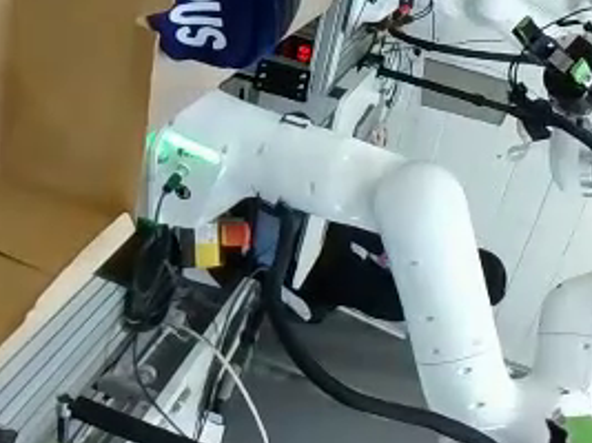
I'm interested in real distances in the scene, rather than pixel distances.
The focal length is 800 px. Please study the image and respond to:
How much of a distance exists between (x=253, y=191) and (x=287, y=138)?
84 mm

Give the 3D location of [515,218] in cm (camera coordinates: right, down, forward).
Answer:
(110.9, -2.1, 396.1)

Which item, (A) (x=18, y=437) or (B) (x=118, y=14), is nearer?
(B) (x=118, y=14)

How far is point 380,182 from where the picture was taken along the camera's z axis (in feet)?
3.11

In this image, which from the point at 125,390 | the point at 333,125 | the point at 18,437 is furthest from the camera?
the point at 333,125

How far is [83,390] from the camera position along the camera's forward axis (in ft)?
3.40

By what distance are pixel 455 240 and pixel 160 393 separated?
1.602ft

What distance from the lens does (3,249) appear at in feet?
1.16

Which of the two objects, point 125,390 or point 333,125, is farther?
point 333,125

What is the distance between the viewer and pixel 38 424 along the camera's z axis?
92.5 cm

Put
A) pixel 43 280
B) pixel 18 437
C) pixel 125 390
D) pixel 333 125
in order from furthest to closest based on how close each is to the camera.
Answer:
pixel 333 125
pixel 125 390
pixel 18 437
pixel 43 280

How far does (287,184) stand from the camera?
0.99 metres

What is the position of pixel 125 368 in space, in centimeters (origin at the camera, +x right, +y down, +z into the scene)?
(-24.5, 21.2, 112.6)

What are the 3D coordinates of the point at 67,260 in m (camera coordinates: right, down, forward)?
(-0.102, 0.017, 0.349)

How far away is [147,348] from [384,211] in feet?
1.48

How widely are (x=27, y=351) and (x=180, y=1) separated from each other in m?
0.48

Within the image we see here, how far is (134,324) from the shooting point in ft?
3.80

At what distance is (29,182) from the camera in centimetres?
40.7

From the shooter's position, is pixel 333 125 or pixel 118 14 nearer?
pixel 118 14

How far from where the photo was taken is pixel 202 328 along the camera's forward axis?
1.29 metres

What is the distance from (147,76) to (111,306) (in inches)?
29.52

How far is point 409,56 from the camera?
109.46 inches

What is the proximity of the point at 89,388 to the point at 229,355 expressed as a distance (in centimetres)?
37.3
